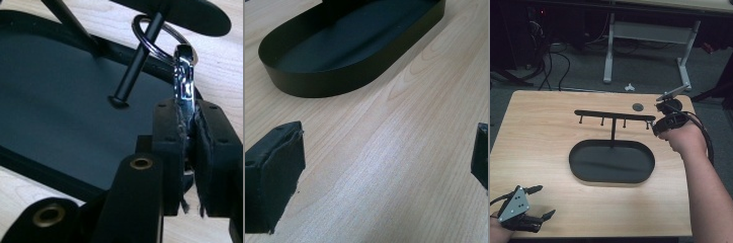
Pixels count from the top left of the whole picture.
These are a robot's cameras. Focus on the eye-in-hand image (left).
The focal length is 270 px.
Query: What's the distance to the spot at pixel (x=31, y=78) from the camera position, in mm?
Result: 315 millimeters
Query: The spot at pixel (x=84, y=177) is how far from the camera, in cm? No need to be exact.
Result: 29 centimeters
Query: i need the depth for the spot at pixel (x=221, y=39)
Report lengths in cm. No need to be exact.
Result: 28 centimeters
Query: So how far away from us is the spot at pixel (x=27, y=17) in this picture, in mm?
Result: 307 millimeters
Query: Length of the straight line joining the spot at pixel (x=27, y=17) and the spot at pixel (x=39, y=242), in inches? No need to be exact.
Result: 12 inches
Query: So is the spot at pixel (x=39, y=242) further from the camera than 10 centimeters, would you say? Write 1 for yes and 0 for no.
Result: 0
